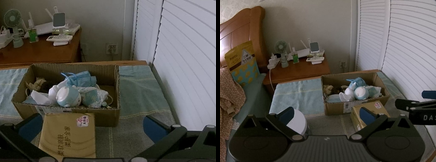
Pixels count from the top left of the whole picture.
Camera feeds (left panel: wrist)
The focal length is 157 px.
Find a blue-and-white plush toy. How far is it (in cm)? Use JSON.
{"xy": [67, 96], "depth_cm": 28.6}
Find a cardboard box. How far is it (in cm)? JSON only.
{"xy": [25, 103], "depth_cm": 29.3}
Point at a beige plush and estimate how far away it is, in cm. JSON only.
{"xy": [37, 84], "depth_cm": 38.6}
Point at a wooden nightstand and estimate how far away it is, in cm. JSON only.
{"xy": [40, 53], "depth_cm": 70.3}
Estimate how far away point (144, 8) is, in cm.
67.7
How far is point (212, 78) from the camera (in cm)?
20.8
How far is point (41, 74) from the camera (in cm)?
40.7
